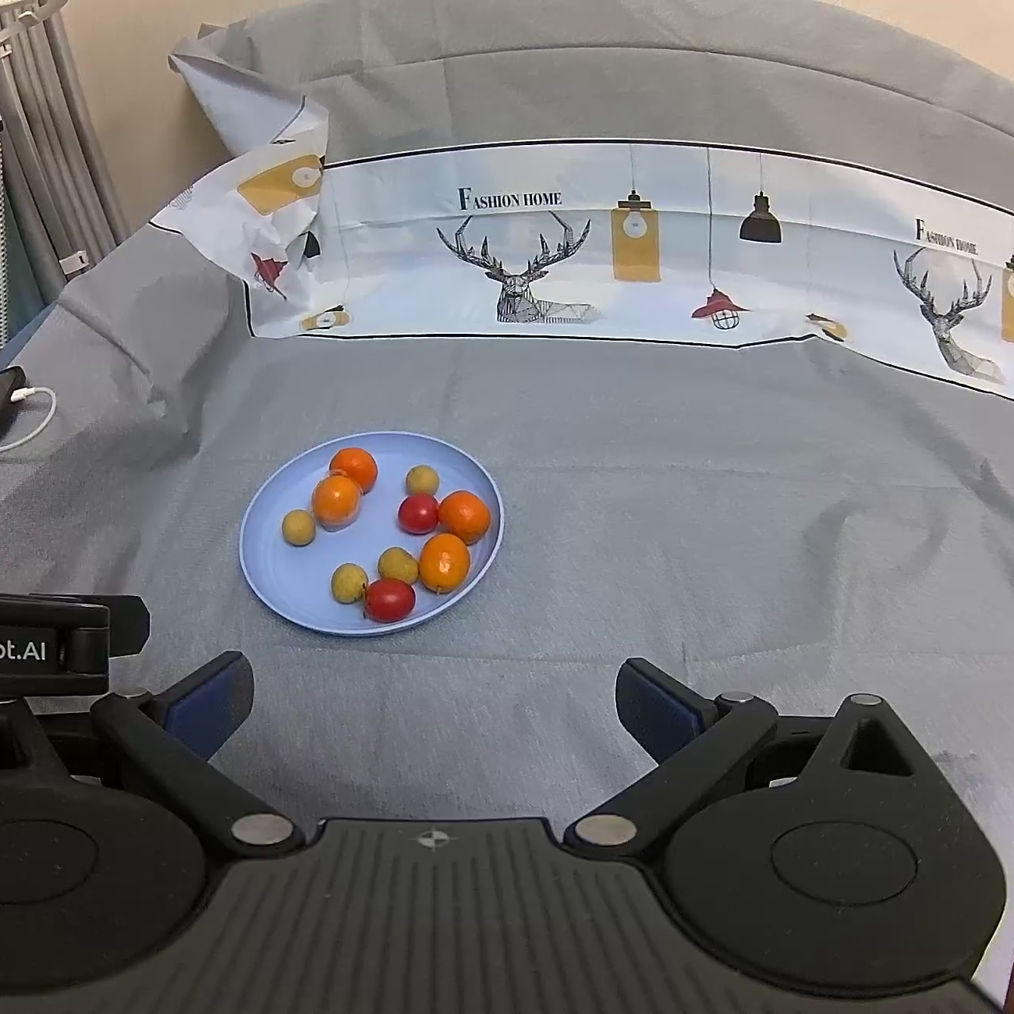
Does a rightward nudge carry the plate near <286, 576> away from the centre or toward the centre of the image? toward the centre
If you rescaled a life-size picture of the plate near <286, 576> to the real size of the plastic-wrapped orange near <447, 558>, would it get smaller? yes
